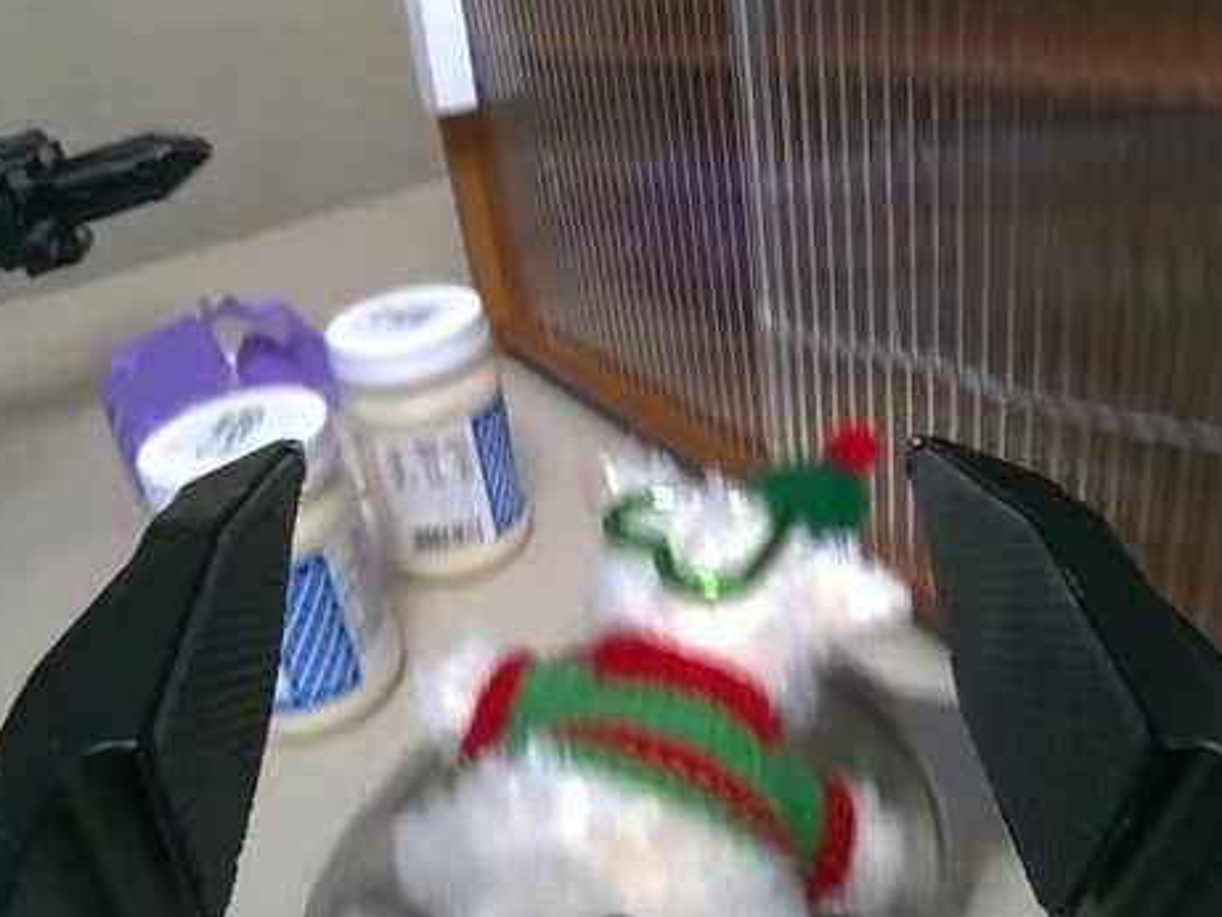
<question>What gripper opening do I need for the jar at (414,356) (millimetres)? Tell me briefly.</question>
<answer>Looks like 50 mm.</answer>
<question>Longest side of the jar at (414,356) — how long (millimetres)? Tell me briefly.</question>
<answer>104 mm.</answer>
<question>Is it the jar at (414,356) or the toy that's farther from the camera? Tell me briefly.</question>
<answer>It would be the jar.</answer>
